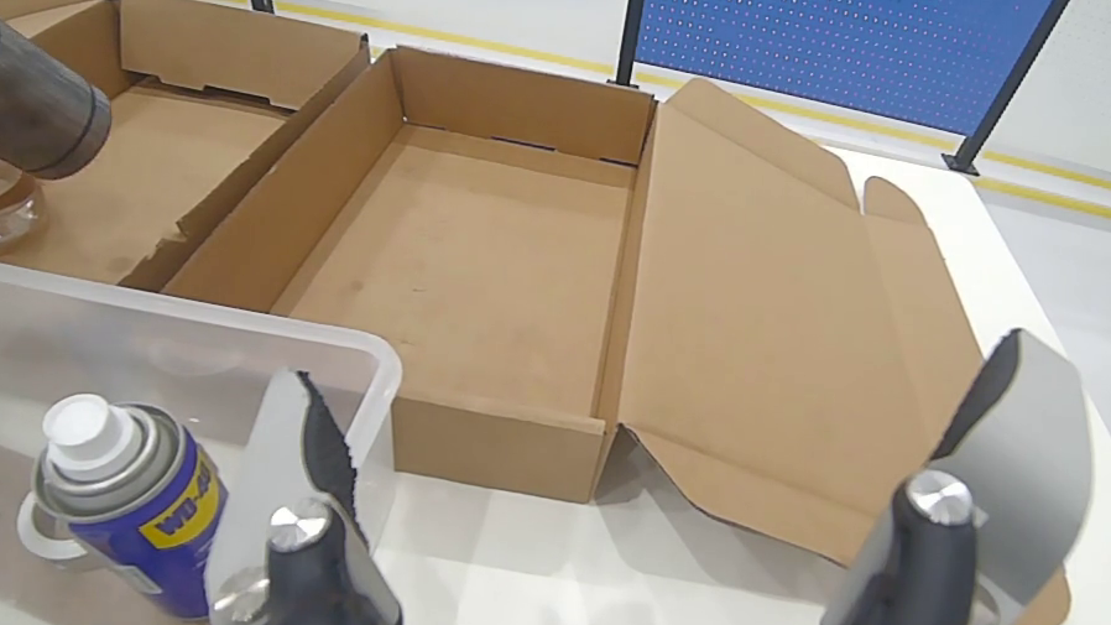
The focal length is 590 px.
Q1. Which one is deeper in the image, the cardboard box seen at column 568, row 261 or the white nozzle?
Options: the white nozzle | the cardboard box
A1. the cardboard box

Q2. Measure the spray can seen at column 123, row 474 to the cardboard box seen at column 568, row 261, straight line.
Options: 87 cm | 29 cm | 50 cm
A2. 29 cm

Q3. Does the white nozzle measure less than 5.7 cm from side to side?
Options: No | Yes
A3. Yes

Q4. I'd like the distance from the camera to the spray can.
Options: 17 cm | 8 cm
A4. 17 cm

